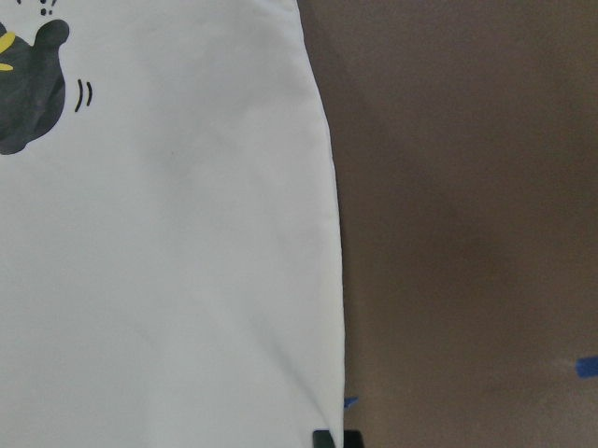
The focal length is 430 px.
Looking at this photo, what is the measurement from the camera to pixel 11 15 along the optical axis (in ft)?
0.954

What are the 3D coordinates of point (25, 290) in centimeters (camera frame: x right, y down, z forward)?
(-18.9, 4.7, 29.7)

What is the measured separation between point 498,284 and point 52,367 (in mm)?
287

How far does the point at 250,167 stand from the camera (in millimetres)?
254

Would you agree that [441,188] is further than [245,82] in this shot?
No

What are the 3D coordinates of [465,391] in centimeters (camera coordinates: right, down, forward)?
(9.0, 9.2, 23.4)

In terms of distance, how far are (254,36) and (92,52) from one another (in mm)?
110

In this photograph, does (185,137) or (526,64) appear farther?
(185,137)

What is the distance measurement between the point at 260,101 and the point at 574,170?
173mm

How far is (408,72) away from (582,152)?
0.321 feet

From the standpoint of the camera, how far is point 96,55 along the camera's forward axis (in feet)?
0.917

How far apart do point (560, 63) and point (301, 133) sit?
0.140 m

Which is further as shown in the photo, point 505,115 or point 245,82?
point 245,82

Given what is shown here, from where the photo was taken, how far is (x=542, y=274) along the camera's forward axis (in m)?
0.224

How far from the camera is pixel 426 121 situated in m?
0.236

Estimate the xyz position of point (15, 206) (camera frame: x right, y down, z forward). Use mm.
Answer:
(-192, -11, 291)

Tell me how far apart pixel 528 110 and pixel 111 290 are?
270 millimetres

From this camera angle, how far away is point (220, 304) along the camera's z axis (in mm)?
259

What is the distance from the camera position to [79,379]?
0.940ft

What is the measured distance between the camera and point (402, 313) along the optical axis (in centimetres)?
24.1

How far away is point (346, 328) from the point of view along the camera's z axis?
9.83 inches
